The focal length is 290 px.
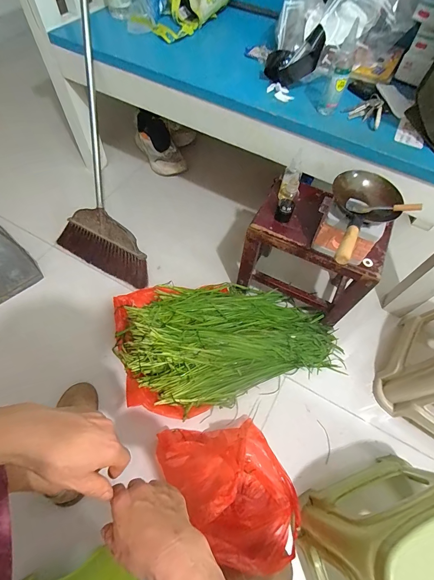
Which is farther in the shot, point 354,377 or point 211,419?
point 354,377

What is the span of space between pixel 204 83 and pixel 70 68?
1.295 ft

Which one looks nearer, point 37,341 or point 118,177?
point 37,341

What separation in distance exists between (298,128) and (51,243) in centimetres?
77.7

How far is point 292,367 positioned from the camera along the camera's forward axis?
73.2 cm

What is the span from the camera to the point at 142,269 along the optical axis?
2.761 feet

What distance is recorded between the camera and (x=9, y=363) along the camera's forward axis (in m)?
0.738

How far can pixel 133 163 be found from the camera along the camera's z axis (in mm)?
1145

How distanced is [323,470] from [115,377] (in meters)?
0.572

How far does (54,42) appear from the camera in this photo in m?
0.734

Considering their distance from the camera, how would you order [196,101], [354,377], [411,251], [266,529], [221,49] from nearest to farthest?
[266,529] < [196,101] < [221,49] < [354,377] < [411,251]

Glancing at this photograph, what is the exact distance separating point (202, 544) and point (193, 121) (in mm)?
768

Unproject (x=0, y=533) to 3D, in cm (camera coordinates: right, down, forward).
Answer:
(-26.8, 30.0, 36.0)

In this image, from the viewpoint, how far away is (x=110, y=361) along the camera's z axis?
765 millimetres

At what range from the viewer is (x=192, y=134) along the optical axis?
1.127 metres

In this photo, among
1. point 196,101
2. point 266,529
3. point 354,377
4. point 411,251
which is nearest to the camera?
point 266,529

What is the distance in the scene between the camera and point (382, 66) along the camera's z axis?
0.666m

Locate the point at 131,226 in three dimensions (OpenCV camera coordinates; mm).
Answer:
(-314, -232, 1073)

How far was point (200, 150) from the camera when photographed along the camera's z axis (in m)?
0.998

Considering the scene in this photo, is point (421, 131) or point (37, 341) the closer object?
point (421, 131)

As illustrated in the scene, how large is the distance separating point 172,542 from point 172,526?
0.047ft

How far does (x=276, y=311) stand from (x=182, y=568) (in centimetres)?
57.3

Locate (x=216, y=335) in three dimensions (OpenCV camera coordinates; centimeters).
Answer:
(-0.2, 10.7, 68.3)
